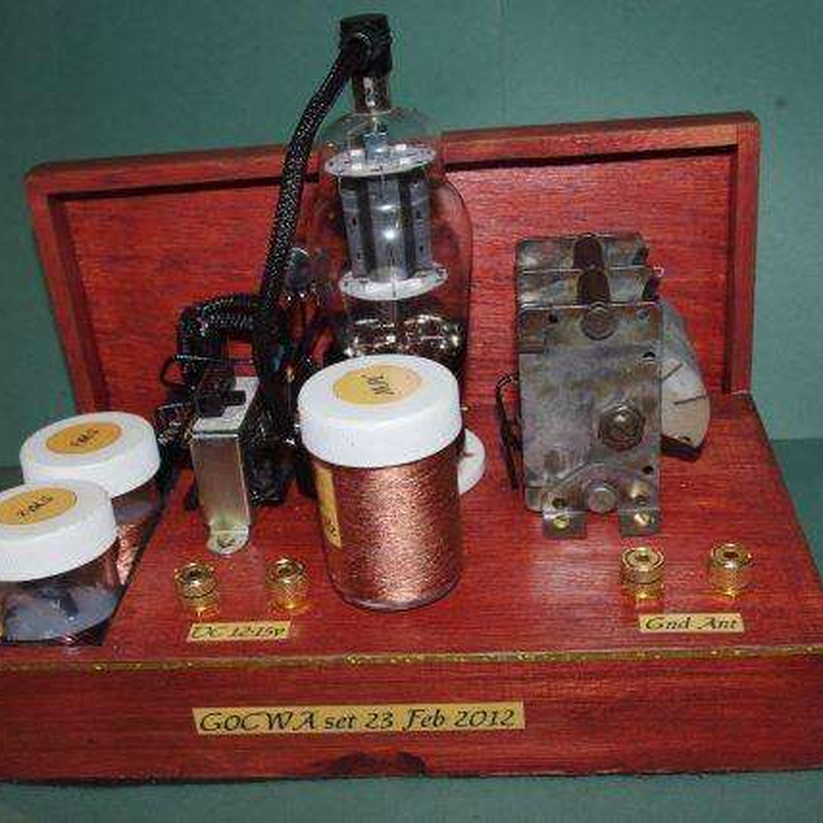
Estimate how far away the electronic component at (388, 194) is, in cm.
36.0
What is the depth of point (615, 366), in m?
0.332
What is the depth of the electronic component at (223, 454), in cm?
37.0
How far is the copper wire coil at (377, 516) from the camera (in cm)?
33.3
